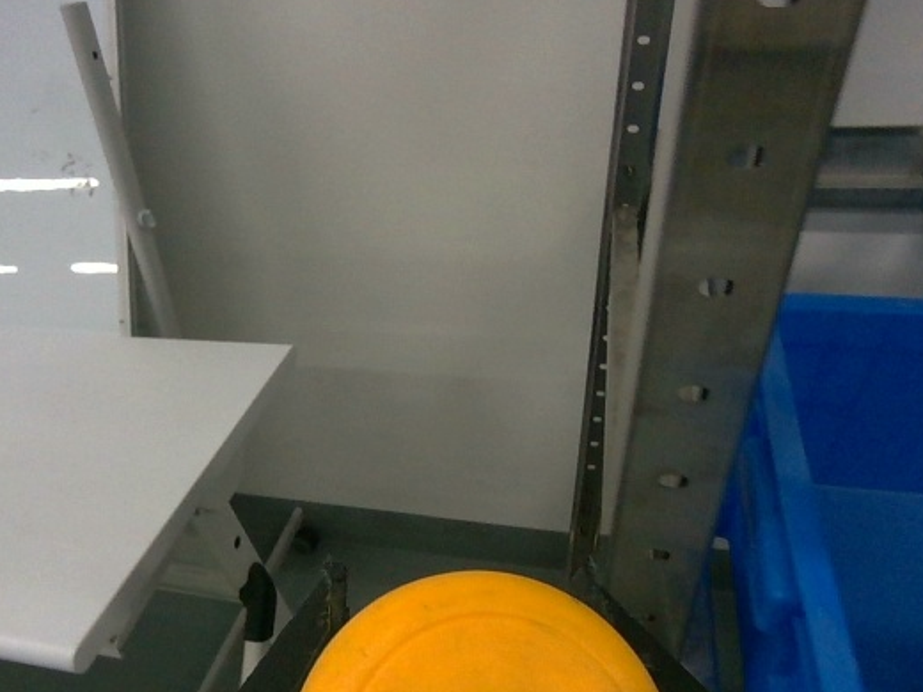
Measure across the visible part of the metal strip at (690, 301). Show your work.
True span ≈ 5.4 cm
Edge pixels: (642, 288), (772, 325)
Span in the image = √((772 - 642)² + (325 - 288)²) = 135 px
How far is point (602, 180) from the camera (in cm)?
100.7
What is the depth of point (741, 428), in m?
0.318
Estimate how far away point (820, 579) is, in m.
0.303
